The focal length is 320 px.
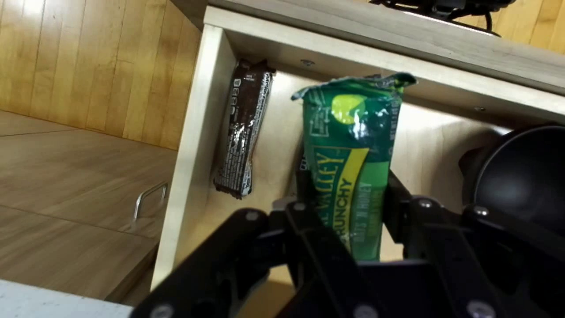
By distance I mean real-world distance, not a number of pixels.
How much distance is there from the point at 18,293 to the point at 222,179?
0.524 ft

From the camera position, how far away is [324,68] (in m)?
0.279

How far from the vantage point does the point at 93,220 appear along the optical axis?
1.262 ft

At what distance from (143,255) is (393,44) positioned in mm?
300

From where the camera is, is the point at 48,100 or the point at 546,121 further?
the point at 48,100

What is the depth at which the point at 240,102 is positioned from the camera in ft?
0.972

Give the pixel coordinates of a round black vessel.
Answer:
(525, 177)

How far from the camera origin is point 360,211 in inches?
6.04

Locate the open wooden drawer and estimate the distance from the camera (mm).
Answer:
(187, 145), 235 mm

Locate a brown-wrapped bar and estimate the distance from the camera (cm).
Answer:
(243, 128), 29.5 cm

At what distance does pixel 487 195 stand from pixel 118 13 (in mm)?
1107

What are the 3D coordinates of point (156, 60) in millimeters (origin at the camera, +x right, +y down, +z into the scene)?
(-402, -309, 1014)

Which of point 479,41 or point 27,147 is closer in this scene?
point 479,41

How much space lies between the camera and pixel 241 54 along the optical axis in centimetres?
29.3

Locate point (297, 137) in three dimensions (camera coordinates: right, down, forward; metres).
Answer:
(0.013, -0.021, 0.324)

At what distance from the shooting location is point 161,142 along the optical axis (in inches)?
40.70

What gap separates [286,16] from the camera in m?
0.207

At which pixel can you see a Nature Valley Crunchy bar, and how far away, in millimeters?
(352, 168), 146 millimeters

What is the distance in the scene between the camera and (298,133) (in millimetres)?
323

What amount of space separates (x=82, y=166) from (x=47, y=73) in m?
0.637

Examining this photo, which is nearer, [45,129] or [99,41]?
[45,129]
